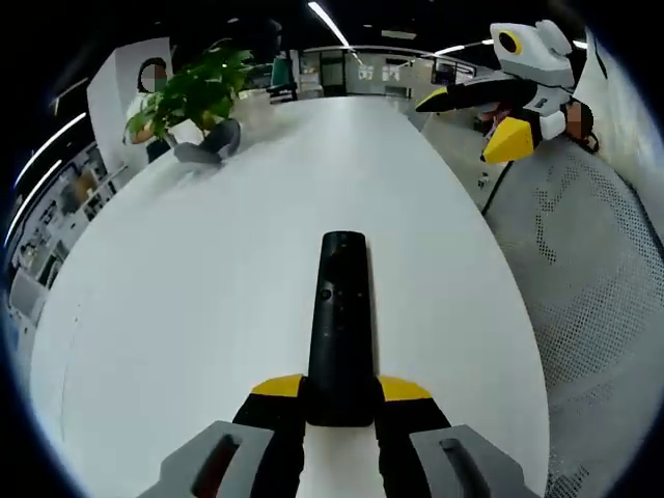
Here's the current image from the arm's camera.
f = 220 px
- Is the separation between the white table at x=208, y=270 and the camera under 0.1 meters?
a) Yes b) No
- b) No
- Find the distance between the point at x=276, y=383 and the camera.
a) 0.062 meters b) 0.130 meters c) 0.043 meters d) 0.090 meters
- d) 0.090 meters
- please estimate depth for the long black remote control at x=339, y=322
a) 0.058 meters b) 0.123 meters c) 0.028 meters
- b) 0.123 meters
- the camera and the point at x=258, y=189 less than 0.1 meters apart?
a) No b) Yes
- a) No
